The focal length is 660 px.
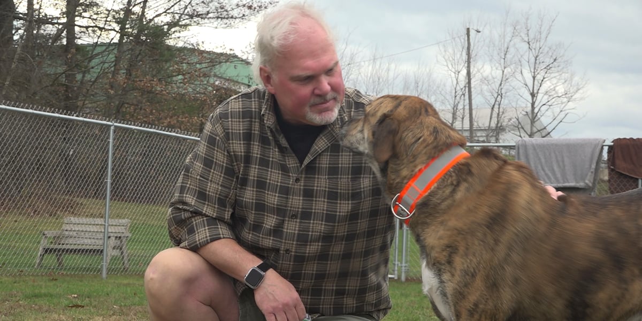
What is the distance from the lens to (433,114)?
11.4 feet

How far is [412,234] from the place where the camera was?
337 cm

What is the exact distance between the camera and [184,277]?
3.51 meters

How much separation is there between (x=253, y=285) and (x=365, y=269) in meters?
0.73

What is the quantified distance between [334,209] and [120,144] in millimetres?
8445

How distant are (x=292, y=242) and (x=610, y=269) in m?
1.57

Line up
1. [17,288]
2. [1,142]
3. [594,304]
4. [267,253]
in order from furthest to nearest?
[1,142]
[17,288]
[267,253]
[594,304]

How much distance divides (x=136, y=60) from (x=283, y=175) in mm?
17643

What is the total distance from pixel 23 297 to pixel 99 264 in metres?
2.76

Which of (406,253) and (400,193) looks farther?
(406,253)

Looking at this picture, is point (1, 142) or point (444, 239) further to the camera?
point (1, 142)

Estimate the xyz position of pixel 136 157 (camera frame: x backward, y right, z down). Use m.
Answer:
(-11.09, -3.10, -0.06)

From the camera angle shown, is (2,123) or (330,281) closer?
(330,281)

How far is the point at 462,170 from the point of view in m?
3.17

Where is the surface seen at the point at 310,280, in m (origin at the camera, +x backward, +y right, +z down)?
(-3.68, -0.06, 0.67)

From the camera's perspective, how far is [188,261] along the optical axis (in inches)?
140

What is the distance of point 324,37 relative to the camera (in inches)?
142

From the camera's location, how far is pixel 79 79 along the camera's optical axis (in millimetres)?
19219

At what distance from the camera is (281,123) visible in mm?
3770

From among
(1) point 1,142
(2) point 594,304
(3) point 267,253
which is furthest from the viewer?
(1) point 1,142

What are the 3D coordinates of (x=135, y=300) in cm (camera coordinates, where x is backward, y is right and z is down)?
(-760, -214, 161)

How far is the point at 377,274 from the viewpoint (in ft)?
12.8

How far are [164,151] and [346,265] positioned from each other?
824cm
